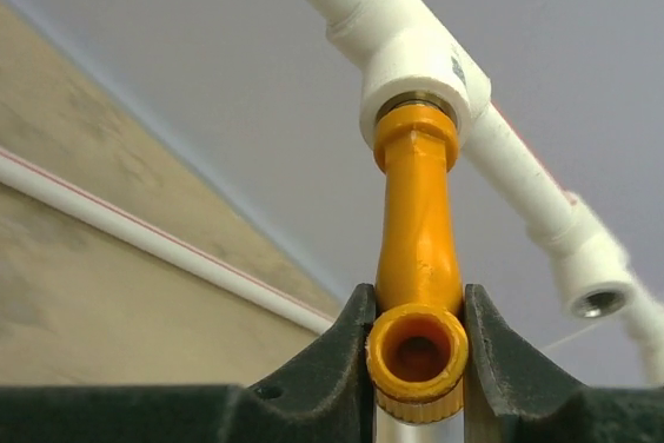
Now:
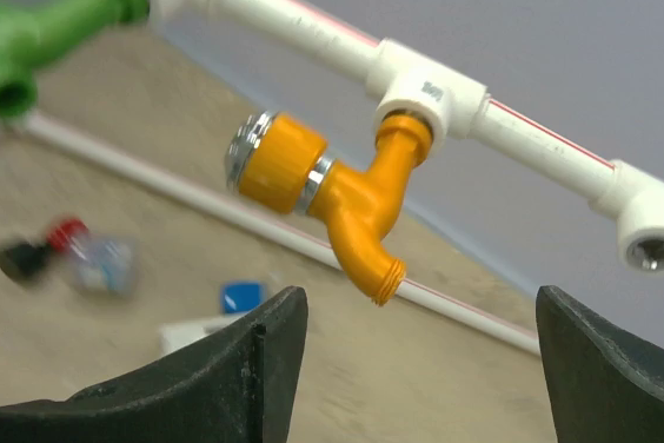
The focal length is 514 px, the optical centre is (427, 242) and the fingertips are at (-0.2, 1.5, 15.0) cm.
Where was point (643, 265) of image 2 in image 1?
[582, 313]
